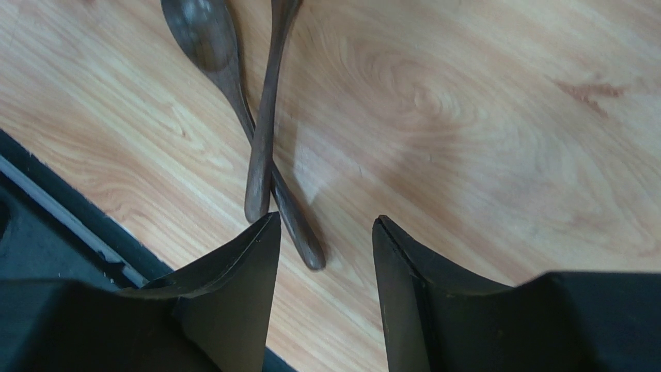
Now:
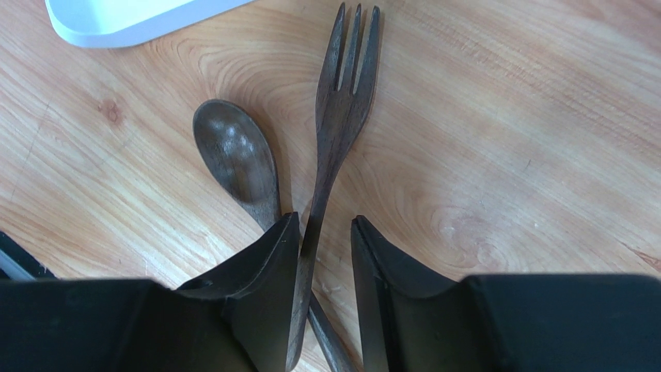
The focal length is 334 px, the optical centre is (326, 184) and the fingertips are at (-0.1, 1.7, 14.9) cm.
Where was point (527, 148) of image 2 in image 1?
out of view
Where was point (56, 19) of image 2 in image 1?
out of view
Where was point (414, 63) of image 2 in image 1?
out of view
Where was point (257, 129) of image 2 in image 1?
out of view
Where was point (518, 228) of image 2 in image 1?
[449, 68]
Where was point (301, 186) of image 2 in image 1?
[255, 47]
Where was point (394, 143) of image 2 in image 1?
out of view
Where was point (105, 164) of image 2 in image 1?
[80, 43]
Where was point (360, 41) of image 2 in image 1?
out of view
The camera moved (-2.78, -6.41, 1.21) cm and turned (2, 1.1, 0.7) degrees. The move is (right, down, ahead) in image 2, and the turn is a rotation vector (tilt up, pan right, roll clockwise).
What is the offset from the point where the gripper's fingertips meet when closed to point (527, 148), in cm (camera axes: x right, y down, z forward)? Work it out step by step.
Match in image 1: out of view, so can't triangulate
Depth ≈ 13.0 cm
Right of the camera = (x − centre x) × depth / focal length = (527 − 326) × 13.0 / 334 = 7.8 cm
Down from the camera = (y − centre y) × depth / focal length = (148 − 184) × 13.0 / 334 = -1.4 cm
From the fingertips = (right, down, depth) − fingertips = (7.8, -1.4, 13.0) − (-0.1, 1.7, 14.9) = (7.9, -3.1, -1.9) cm
If I closed now, would that point be between the fingertips? no
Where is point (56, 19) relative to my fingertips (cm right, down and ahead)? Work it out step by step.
Match in image 1: out of view, so can't triangulate
Depth ≈ 14.2 cm
Right of the camera = (x − centre x) × depth / focal length = (56 − 326) × 14.2 / 334 = -11.5 cm
Down from the camera = (y − centre y) × depth / focal length = (19 − 184) × 14.2 / 334 = -7.0 cm
From the fingertips = (right, down, depth) − fingertips = (-11.5, -7.0, 14.2) − (-0.1, 1.7, 14.9) = (-11.4, -8.7, -0.7) cm
If I closed now, would that point be between the fingertips? no
